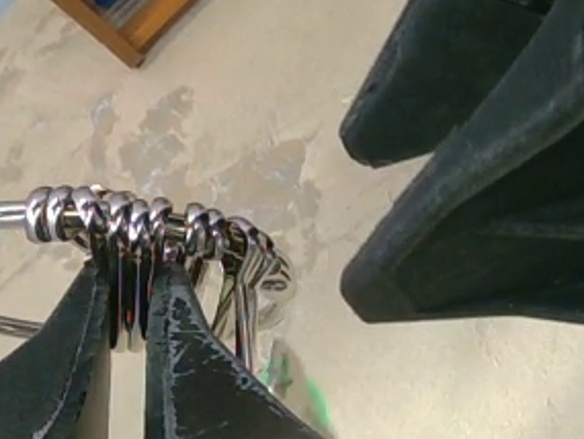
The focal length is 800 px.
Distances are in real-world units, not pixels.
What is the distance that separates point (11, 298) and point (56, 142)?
10.1 cm

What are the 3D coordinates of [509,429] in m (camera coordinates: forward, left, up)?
(0.344, -0.086, -0.084)

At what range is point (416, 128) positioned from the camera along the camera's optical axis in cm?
17.1

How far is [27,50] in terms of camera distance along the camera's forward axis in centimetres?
52.9

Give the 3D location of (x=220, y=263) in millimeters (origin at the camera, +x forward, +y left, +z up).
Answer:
(134, 12, -7)

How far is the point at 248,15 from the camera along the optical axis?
0.46 meters

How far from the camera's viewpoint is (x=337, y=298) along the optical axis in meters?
0.39

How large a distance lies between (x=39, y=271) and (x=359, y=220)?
7.67 inches

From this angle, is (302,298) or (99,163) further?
(99,163)

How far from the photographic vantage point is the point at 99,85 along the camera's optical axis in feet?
1.61

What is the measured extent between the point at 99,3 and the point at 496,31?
0.39 meters

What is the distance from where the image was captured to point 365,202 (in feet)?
1.31

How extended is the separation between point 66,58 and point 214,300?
1.371 feet

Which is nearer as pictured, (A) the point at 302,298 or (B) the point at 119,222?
(B) the point at 119,222

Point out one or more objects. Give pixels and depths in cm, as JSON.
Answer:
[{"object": "silver keys", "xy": [130, 236], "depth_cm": 12.4}]

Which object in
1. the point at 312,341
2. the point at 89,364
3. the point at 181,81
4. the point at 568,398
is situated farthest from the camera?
the point at 181,81

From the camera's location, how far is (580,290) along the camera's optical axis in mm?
136

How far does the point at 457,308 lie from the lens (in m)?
0.14
